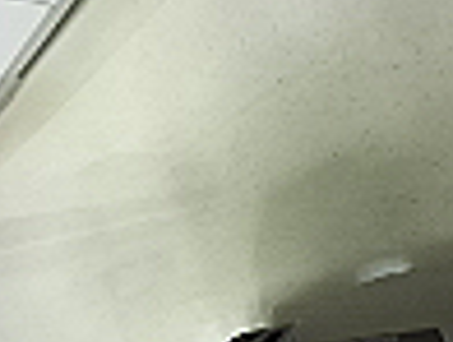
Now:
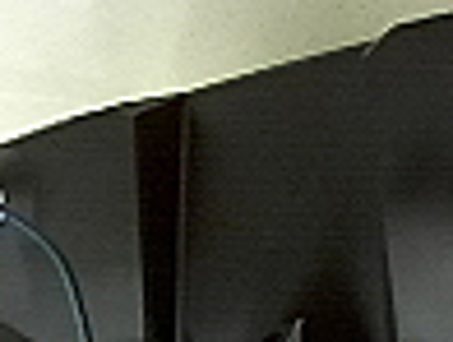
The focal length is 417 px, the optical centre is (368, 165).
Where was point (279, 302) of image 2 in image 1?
out of view
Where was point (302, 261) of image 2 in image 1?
out of view
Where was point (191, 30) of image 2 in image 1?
[261, 241]
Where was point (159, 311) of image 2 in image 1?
out of view
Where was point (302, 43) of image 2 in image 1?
[350, 252]
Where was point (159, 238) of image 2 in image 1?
out of view
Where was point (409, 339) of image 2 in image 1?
out of view
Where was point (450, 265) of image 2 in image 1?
out of view
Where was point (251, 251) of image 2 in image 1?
out of view
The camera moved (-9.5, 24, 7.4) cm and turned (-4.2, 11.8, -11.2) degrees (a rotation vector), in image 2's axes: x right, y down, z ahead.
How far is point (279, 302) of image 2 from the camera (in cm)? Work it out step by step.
Match in image 1: out of view, so can't triangulate
Estimated depth ≈ 30.7 cm
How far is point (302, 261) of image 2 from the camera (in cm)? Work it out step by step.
Match in image 1: out of view, so can't triangulate
Estimated depth ≈ 30.4 cm
